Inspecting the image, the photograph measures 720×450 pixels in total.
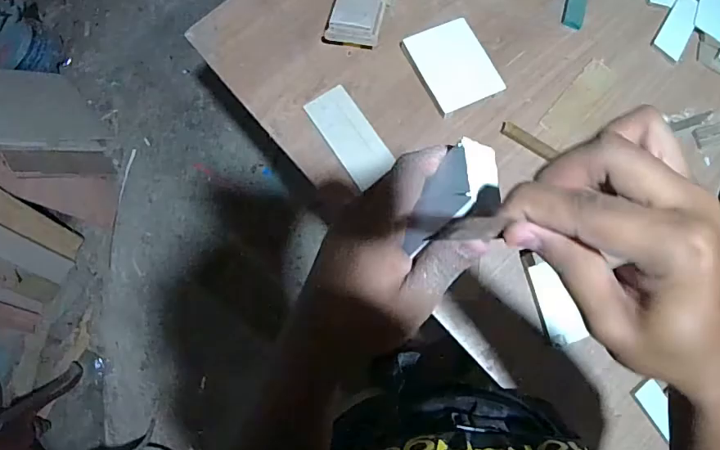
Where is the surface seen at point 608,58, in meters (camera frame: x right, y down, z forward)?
(0.444, -0.307, 0.797)

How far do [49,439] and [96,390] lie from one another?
255 millimetres

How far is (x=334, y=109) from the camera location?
796 millimetres

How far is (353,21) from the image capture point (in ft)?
2.47

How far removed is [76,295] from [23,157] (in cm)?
49.8

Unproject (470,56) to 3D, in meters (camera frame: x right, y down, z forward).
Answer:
(0.175, -0.275, 0.776)

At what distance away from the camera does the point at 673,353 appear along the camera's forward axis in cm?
17.2

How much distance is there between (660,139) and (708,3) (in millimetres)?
976

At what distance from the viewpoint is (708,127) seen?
30.49 inches

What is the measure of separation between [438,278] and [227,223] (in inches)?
53.97

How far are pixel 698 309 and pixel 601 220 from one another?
0.06 meters

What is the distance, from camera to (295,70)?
32.00 inches

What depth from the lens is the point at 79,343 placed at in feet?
4.76

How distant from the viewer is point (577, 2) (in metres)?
0.82

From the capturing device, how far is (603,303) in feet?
0.61

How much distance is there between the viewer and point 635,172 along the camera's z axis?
177 mm

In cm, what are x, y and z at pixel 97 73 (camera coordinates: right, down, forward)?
(-98.9, -55.8, 163.6)
